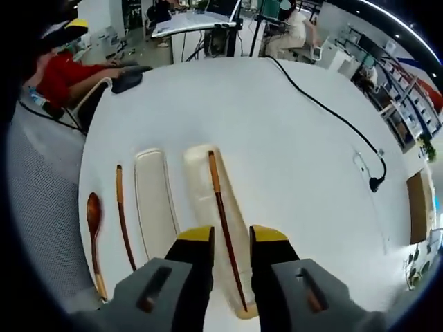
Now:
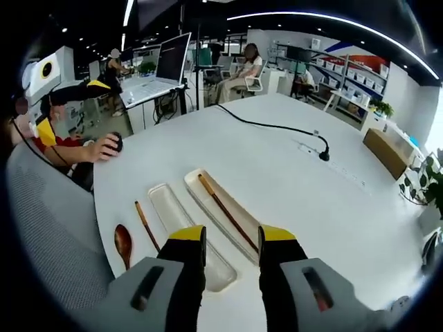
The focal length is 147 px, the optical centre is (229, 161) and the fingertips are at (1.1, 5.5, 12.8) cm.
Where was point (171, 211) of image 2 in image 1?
[152, 194]
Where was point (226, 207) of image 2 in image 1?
[225, 210]
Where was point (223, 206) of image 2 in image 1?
[223, 208]
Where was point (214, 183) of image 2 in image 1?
[224, 172]
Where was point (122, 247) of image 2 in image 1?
[91, 222]
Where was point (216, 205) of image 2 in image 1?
[214, 204]
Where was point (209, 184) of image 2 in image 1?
[218, 171]
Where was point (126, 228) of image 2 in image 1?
[98, 200]
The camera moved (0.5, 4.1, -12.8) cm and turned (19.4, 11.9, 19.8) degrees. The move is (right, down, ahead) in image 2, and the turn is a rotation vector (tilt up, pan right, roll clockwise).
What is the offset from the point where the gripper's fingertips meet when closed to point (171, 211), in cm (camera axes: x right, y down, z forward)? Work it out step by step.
In image 1: (152, 194)
Lens distortion: large, but it mostly cancels out here
Without the rotation = (152, 194) rotated by (-19.4, -11.9, -19.8) degrees = (119, 305)
Disparity in y = 305 - 211 = 94 px
Pixels from centre = 305 - 161 = 144 px
Depth = (focal length · move down - pixels from centre · move ahead) / disparity = (147 · 4.1 - 144 · (-12.8)) / 94 = (602.7 - (-1843.2)) / 94 = 2445.9 / 94 = 26.0 cm
Right of the camera ≈ -11.4 cm
Down from the camera ≈ 10.0 cm
From the fingertips = (right, down, depth) - fingertips = (-11.4, 10.0, 26.0) - (1.1, 5.5, 12.8) = (-12.5, 4.5, 13.2) cm
Between the fingers? no
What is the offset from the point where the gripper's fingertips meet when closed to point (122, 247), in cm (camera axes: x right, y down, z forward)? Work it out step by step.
In image 1: (91, 222)
Lens distortion: too large to triangulate
Estimated depth ≈ 17.1 cm
Right of the camera ≈ -18.8 cm
Down from the camera ≈ 15.3 cm
From the fingertips = (right, down, depth) - fingertips = (-18.8, 15.3, 17.1) - (1.1, 5.5, 12.8) = (-19.9, 9.8, 4.3) cm
Between the fingers? no
